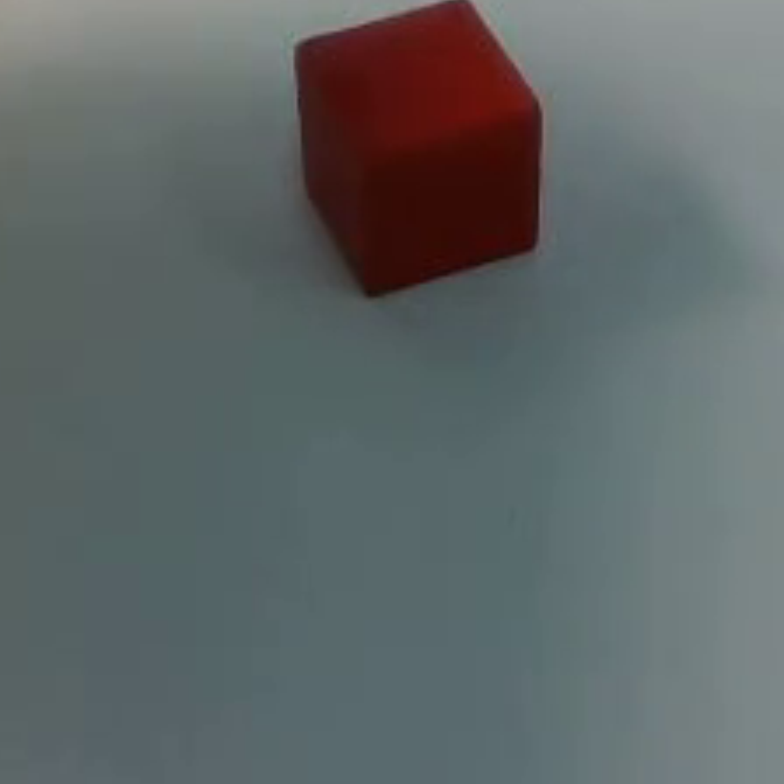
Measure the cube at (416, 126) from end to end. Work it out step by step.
Physical size ≈ 6.8 cm
Endpoints: (386, 20), (458, 272)
Size in the image = √((458 − 386)² + (272 − 20)²) = 262 px
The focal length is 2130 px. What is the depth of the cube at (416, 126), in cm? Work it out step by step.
Distance = focal length × physical size / size in the image = 2130 × 6.8 / 262 = 55.3 cm
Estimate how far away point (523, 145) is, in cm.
53.6
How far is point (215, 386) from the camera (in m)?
0.540
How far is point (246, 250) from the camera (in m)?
0.574
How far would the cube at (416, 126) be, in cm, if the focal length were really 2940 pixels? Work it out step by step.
Distance = focal length × physical size / size in the image = 2940 × 6.8 / 262 = 76.3 cm
